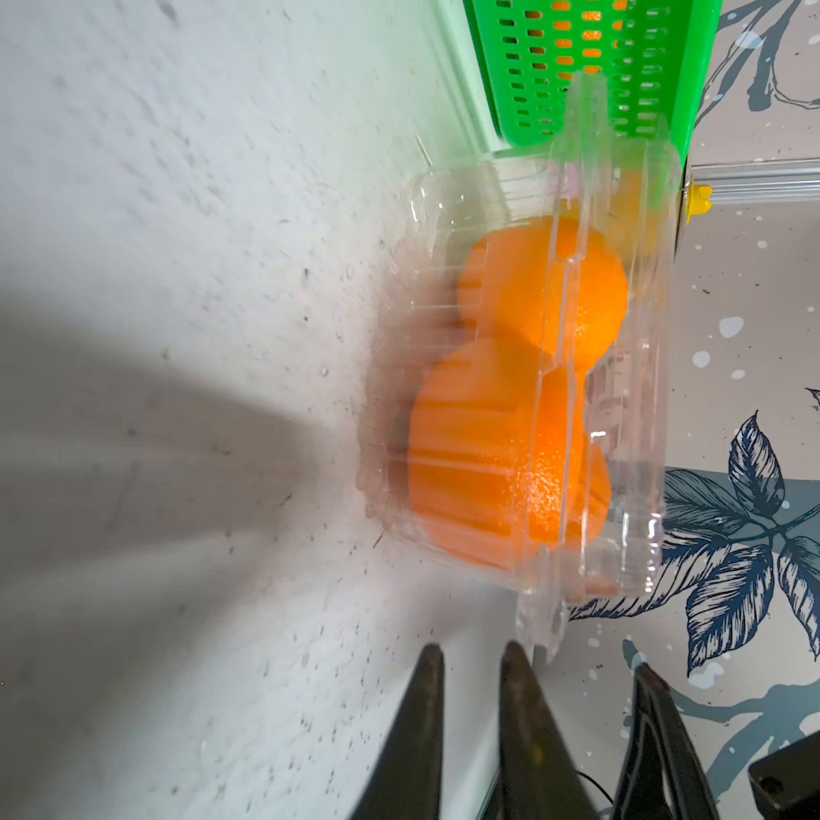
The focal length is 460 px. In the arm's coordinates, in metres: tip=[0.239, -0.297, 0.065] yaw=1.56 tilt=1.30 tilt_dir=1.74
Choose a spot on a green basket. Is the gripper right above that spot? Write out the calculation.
Green basket: pixel (634, 41)
Going straight down, the gripper lands at: (256, 611)
Gap right in the picture ≈ 0.138 m
Gap up in the picture ≈ 0.148 m
Picture right, in the arm's axes = (cos(yaw), sin(yaw)) = (cos(1.56), sin(1.56)) = (0.011, 1.000)
Picture up, in the arm's axes = (-sin(yaw), cos(yaw)) = (-1.000, 0.011)
Move = gap right · picture right + gap up · picture up = 0.138 · (0.011, 1.000) + 0.148 · (-1.000, 0.011) = (-0.146, 0.140) m
Goal = tip + move = (0.239, -0.297) + (-0.146, 0.140) = (0.093, -0.157) m
Distance to move = √((-0.146)² + 0.140²) = 0.202 m
Lined up (within 0.02 m)? 0.202 ≥ 0.02, so no
